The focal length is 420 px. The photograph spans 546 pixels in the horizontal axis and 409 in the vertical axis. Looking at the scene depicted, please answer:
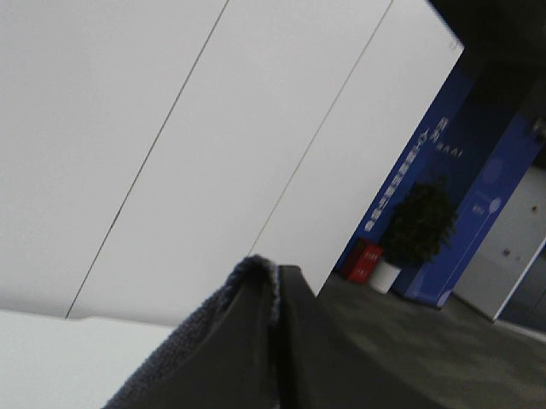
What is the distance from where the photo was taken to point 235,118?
1.01 m

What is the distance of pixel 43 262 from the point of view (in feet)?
3.04

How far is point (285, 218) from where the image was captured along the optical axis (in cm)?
122.8

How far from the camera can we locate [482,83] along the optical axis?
17.165ft

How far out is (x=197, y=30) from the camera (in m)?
0.89

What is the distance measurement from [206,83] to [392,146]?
0.67 metres

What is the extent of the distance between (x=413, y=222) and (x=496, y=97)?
5.905 ft

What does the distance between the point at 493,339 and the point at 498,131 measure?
9.305ft

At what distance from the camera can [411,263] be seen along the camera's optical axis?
5579 millimetres

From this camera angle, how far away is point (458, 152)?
5.28m

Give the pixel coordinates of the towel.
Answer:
(192, 346)

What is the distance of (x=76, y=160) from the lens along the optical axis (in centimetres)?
87.2

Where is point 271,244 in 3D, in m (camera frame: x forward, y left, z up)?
(1.245, -0.001, -0.175)

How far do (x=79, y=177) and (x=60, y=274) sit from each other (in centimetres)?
24.1

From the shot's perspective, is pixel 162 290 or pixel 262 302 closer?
pixel 262 302

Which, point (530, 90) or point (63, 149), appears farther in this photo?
point (530, 90)

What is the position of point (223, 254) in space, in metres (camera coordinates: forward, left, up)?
(1.168, 0.134, -0.190)

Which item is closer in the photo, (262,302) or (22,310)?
(262,302)
